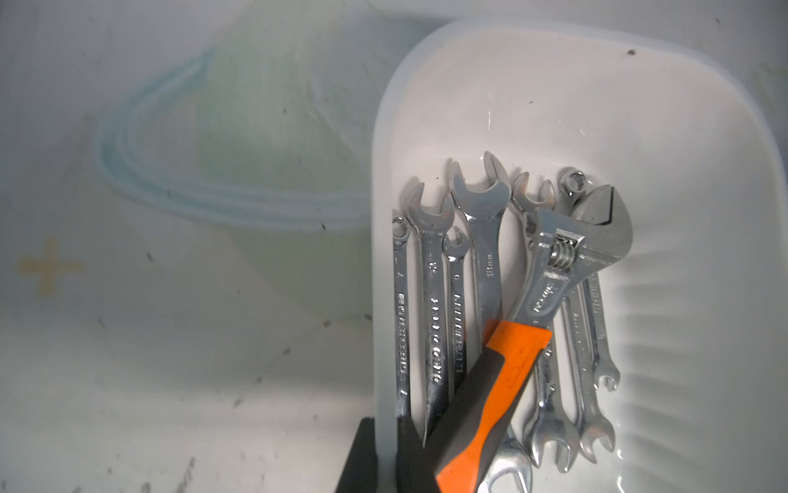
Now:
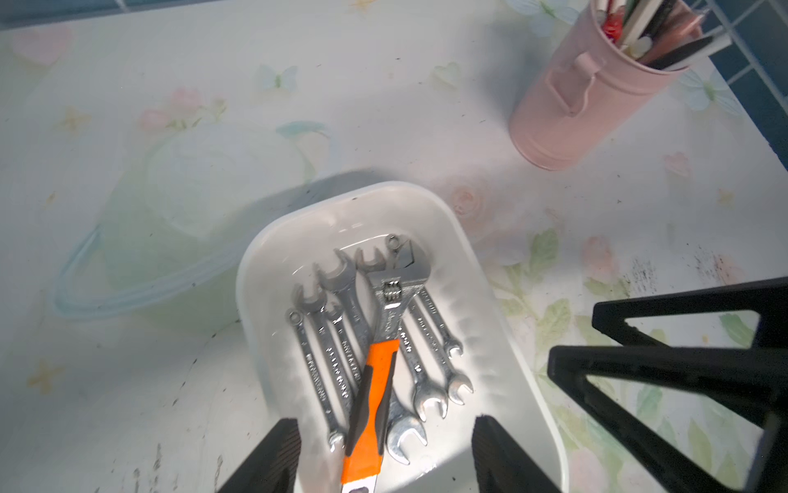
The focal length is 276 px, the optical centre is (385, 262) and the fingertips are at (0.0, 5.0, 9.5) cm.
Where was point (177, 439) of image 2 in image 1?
[223, 463]
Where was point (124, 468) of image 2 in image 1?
[129, 474]
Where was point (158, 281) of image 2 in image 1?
[271, 193]
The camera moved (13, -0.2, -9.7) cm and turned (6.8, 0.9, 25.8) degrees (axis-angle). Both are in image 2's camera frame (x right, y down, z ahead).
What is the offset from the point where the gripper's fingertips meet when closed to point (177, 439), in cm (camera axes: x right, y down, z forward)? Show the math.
Same point in image 1: (223, 463)
Lens distortion: small
Without the rotation = (223, 463) rotated by (-6.8, -0.9, -25.8) degrees = (323, 580)
Shift in x = 323 - 177 = 146 px
Pixels from centre = 323 - 385 = -62 px
Depth = (focal length * move right - pixels from centre * move ahead) / shift = (276 * 13 - (-62) * (-9.7)) / 146 = (3588 - 601.4) / 146 = 2986.6 / 146 = 20.5 cm
Right of the camera: about -15.5 cm
Down from the camera: about 12.3 cm
From the fingertips = (right, down, depth) - fingertips = (-15.5, 12.3, 20.5) - (0.0, 5.0, 9.5) = (-15.5, 7.3, 11.0) cm
Would the fingertips close on that exact spot? no
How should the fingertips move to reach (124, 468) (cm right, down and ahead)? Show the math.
Same point in image 1: (129, 474)
Lens distortion: small
Without the rotation = (129, 474) rotated by (-6.8, -0.9, -25.8) degrees = (230, 645)
Shift in y = 645 - 468 = 177 px
Pixels from centre = 645 - 262 = 383 px
Depth = (focal length * move down - pixels from centre * move ahead) / shift = (276 * (-0.2) - 383 * (-9.7)) / 177 = (-55.2 - (-3715.1)) / 177 = 3659.9 / 177 = 20.7 cm
Right of the camera: about -19.7 cm
Down from the camera: about 14.5 cm
From the fingertips = (right, down, depth) - fingertips = (-19.7, 14.5, 20.7) - (0.0, 5.0, 9.5) = (-19.7, 9.5, 11.2) cm
Would the fingertips close on that exact spot? no
